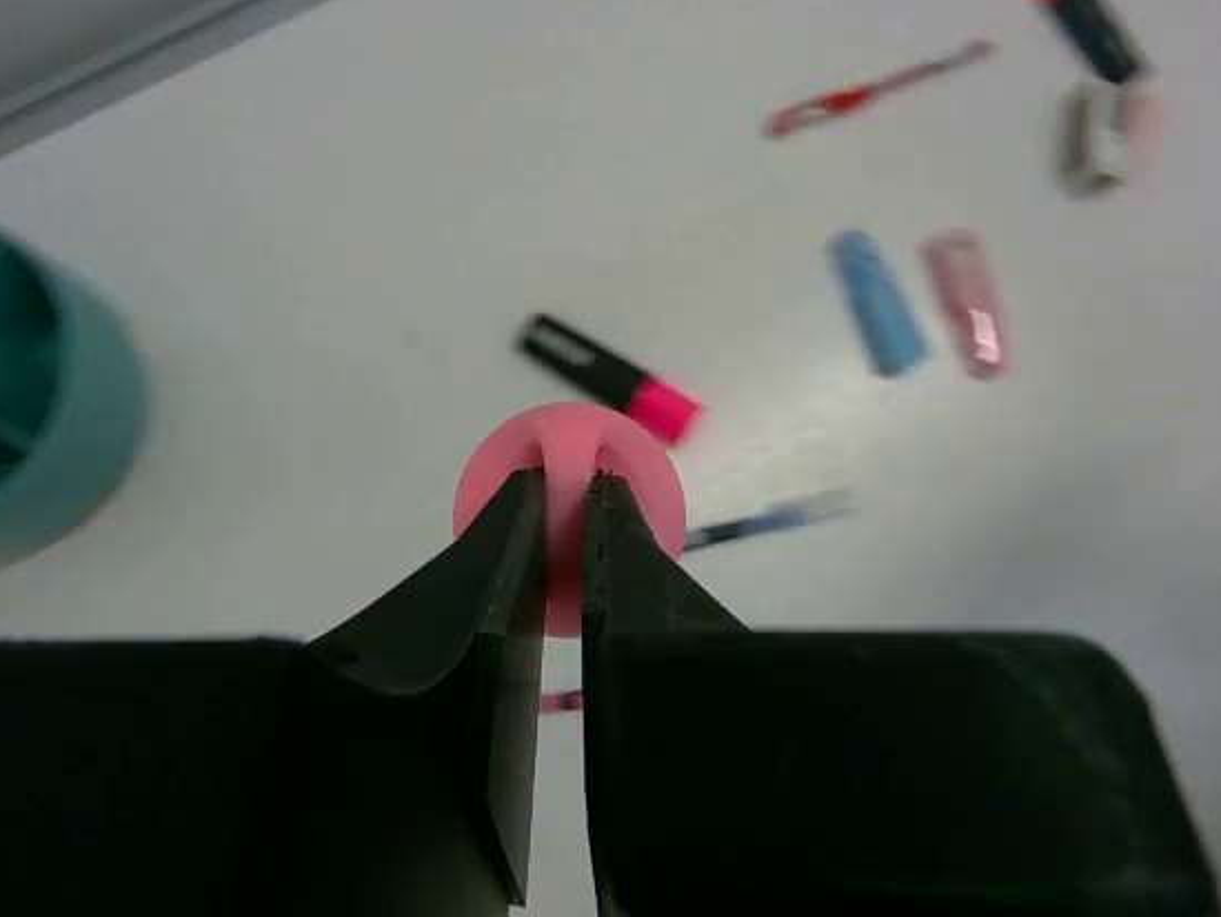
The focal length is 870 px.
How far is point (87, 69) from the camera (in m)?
0.535
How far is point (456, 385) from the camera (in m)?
0.477
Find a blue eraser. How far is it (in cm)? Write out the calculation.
Pixel: (893, 338)
Edge pixels: (840, 233), (908, 370)
Apparent span = √((908 - 840)² + (370 - 233)²) = 153 px
True span ≈ 8.8 cm
Depth = focal length · true span / apparent span = 870 · 8.8 / 153 = 50.0 cm
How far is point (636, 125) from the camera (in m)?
0.516
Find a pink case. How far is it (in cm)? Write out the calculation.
Pixel: (957, 263)
Edge pixels: (947, 231), (995, 377)
Apparent span = √((995 - 947)² + (377 - 231)²) = 154 px
True span ≈ 8.8 cm
Depth = focal length · true span / apparent span = 870 · 8.8 / 154 = 49.7 cm
